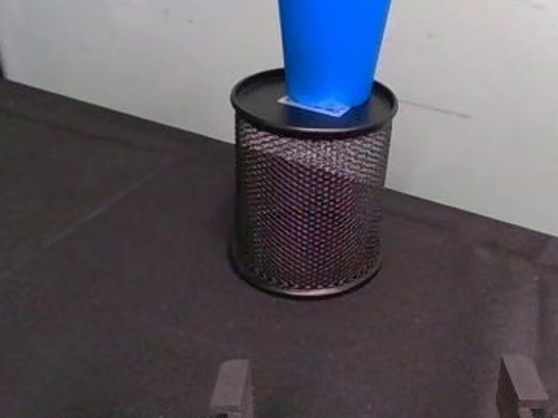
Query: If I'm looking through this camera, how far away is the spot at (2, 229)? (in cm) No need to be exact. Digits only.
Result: 37
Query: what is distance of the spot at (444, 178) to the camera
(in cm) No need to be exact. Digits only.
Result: 69
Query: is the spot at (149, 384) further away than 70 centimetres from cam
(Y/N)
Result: N.
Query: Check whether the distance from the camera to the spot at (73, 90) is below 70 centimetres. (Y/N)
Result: N.
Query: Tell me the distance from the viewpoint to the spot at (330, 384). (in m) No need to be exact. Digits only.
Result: 0.27
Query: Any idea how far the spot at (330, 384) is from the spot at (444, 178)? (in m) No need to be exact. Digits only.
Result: 0.46
